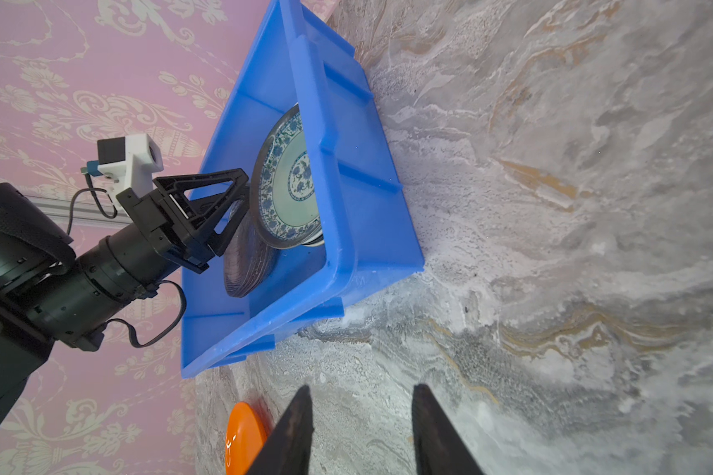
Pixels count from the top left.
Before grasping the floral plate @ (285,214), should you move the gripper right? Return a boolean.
false
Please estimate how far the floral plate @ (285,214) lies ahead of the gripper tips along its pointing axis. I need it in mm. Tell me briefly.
The floral plate @ (285,214): 229 mm.
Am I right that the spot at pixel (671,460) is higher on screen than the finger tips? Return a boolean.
False.
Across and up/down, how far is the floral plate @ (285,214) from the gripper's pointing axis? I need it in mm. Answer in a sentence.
It's 80 mm to the left and 27 mm down in the gripper's frame.
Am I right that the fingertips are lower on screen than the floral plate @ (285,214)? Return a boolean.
True.
